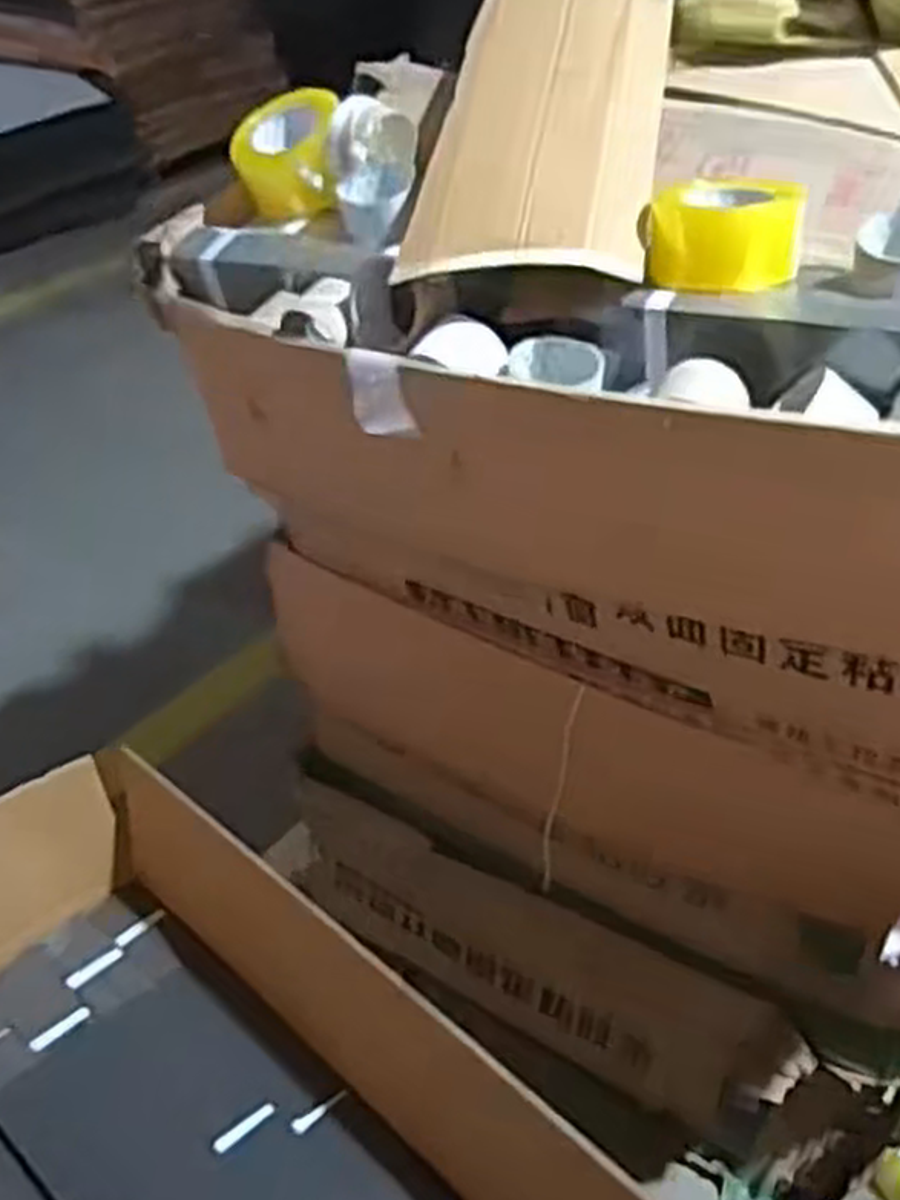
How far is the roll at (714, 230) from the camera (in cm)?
96.1
